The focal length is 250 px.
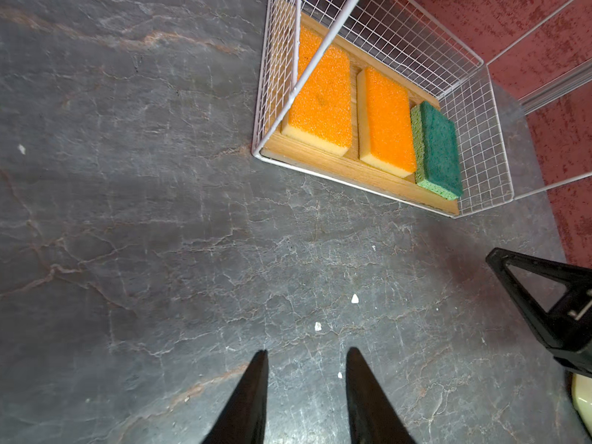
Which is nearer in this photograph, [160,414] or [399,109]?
[160,414]

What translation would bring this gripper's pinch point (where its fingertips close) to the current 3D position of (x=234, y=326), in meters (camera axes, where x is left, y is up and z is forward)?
(0.049, -0.023, 0.096)

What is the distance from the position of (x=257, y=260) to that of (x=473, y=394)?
11.84 inches

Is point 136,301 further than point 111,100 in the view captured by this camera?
No

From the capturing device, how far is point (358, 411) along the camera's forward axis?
2.85 inches

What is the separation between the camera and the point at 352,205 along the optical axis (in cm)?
27.4

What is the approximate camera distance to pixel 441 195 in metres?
0.330

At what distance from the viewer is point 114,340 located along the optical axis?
0.157m

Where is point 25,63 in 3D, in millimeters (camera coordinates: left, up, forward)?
(177, 98, 172)

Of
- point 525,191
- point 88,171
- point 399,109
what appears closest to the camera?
point 88,171

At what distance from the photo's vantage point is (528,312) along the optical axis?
19.8cm

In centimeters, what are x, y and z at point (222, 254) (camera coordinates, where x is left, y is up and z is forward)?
(5.7, -2.4, 19.8)

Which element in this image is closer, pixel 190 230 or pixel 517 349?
pixel 190 230

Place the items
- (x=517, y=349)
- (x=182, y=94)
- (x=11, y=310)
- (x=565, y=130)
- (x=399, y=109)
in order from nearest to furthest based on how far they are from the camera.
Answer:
(x=11, y=310) → (x=182, y=94) → (x=399, y=109) → (x=517, y=349) → (x=565, y=130)

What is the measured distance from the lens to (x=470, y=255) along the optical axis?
1.169 feet

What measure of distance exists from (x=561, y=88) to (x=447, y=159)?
0.590 m

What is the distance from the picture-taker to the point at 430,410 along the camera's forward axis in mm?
253

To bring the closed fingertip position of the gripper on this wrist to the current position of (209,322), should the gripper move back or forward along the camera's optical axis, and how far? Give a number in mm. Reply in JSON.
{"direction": "forward", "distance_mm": 89}

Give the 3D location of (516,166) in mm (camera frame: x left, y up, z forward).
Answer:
(-479, 113, 518)

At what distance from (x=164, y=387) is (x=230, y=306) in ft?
0.193

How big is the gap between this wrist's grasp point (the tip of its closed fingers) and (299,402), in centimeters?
13.2

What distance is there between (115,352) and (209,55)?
0.236 meters

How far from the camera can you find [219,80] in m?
0.236

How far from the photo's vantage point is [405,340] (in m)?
0.260

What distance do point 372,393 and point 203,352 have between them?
14.2 centimetres

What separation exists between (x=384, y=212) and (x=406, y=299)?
3.74 inches

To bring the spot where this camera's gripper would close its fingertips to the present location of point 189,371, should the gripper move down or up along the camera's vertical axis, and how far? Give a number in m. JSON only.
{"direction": "down", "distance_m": 0.043}
